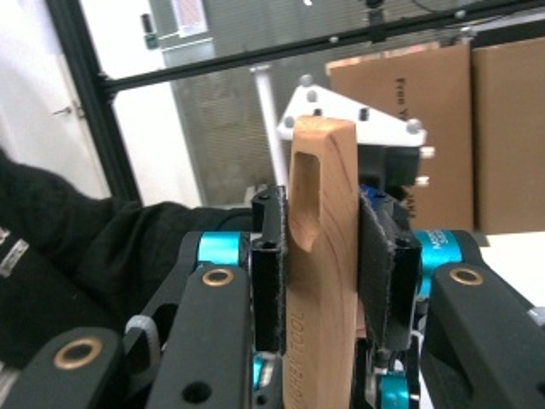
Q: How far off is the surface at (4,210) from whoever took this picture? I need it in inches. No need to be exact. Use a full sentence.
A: The z-distance from the camera to the surface at (4,210) is 15 inches.
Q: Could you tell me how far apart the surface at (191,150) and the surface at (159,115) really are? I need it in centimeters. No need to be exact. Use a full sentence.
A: The distance from the surface at (191,150) to the surface at (159,115) is 34 centimeters.
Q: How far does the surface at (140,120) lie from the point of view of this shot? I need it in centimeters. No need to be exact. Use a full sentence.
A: The surface at (140,120) has a depth from the camera of 274 centimeters.
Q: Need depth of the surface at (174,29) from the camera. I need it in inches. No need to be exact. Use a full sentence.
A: Along the camera's viewing axis, the surface at (174,29) is 100 inches out.
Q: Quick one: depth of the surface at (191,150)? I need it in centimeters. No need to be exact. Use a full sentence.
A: Seen from the camera, the surface at (191,150) lies at a depth of 283 centimeters.
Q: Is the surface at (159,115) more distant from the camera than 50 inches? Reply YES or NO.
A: YES
